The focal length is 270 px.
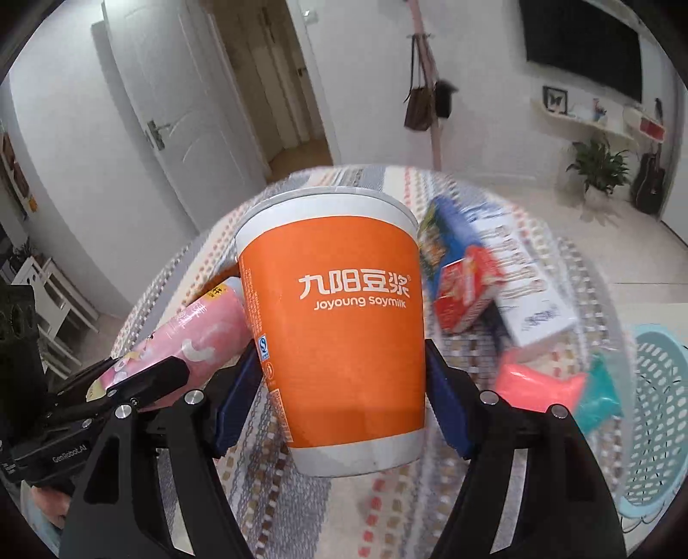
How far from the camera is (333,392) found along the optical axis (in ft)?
0.260

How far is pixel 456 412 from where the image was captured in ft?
0.234

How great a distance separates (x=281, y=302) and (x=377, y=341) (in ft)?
0.112

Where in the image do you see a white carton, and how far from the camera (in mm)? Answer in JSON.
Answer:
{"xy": [529, 297], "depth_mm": 146}

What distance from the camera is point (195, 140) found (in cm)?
134.9

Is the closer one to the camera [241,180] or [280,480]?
[280,480]

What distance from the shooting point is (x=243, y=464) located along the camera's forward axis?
149 mm

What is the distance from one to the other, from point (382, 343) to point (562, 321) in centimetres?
13.5

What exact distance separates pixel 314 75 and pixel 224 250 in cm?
158.1

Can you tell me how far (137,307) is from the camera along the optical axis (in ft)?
0.964

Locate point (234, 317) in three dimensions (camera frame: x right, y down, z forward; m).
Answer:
(-0.068, 0.024, 0.155)

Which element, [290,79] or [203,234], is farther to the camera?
[290,79]

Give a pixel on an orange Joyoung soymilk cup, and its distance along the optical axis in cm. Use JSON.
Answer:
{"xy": [340, 327], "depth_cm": 8.3}

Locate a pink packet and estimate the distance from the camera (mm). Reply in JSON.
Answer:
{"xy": [538, 387], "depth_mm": 109}

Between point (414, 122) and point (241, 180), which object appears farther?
point (241, 180)

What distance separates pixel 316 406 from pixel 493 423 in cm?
5.6

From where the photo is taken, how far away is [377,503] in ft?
0.391

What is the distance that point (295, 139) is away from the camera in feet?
9.749

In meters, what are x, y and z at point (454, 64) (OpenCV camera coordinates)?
(0.631, -1.233, 1.045)

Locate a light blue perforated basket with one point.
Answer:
(658, 413)

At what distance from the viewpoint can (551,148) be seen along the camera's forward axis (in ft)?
3.921

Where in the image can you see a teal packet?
(600, 396)
